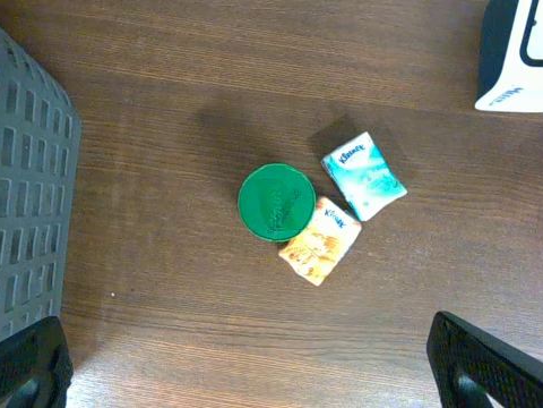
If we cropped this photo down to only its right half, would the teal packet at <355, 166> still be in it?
Yes
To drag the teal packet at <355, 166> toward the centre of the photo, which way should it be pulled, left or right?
Left
